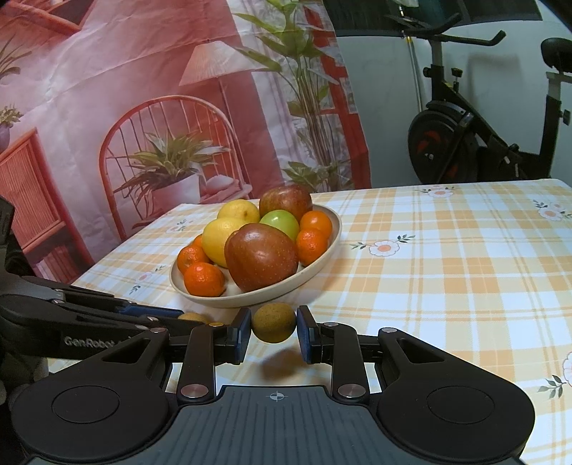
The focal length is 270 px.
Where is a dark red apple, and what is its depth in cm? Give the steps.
Position in the image: (261, 255)
Endpoints: (227, 265), (294, 243)
Size in pixels = √((294 - 227)² + (265 - 243)²) = 71 px
Actual size ≈ 6.0 cm
Distance = focal length · actual size / size in pixels = 270 · 6.0 / 71 = 22.8 cm
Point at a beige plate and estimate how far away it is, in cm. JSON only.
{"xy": [233, 297], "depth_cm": 20.9}
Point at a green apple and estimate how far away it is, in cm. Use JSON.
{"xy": [282, 220], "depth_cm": 27.1}
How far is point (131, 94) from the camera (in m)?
0.562
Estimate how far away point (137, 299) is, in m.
0.308
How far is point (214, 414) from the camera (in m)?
0.050
